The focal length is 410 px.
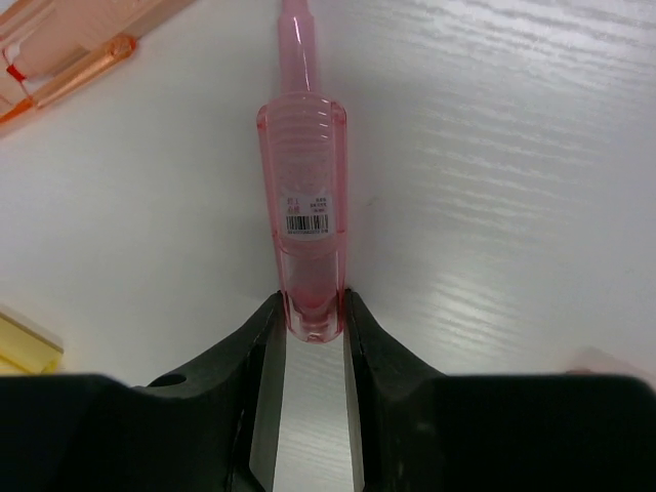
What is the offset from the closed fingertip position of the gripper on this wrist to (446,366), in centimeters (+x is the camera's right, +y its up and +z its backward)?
(5.1, -2.7, -1.0)

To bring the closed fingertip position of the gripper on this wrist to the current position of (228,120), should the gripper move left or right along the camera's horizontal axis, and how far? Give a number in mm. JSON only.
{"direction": "left", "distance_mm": 29}

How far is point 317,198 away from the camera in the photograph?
127 millimetres

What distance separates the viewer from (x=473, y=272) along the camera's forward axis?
14.2 cm

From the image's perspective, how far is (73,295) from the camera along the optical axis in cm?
17.2

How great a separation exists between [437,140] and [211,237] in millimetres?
87

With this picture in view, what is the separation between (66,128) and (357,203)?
0.11m

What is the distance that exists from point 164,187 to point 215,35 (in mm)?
55

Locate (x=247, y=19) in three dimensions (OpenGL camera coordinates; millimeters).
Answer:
(-25, 69, -122)

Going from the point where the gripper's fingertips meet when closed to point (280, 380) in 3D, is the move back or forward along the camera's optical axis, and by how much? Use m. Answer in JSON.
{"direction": "back", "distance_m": 0.022}

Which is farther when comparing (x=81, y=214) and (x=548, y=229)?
(x=81, y=214)

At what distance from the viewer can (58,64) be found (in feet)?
0.41

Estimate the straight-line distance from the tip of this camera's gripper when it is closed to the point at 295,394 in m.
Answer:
0.05

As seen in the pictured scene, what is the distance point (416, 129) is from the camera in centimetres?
12.7

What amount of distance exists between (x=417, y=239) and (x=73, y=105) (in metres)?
0.13

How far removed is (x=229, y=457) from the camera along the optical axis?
0.06 metres

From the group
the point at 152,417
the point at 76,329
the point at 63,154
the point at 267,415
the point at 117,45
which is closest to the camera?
the point at 152,417

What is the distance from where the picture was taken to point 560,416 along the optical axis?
32 mm

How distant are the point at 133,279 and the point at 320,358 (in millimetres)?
83

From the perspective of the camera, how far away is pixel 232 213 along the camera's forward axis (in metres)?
0.15

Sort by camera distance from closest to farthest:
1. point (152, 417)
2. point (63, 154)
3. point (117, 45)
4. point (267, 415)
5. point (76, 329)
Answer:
point (152, 417) < point (267, 415) < point (117, 45) < point (63, 154) < point (76, 329)

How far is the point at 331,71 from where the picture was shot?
0.406 ft

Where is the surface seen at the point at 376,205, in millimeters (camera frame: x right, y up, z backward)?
(16, 15, -138)

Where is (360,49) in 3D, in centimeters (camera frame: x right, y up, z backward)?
(0.9, 6.0, -12.0)

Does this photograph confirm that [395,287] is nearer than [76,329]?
Yes

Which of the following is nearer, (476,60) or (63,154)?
(476,60)

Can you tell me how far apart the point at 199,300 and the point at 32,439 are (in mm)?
136
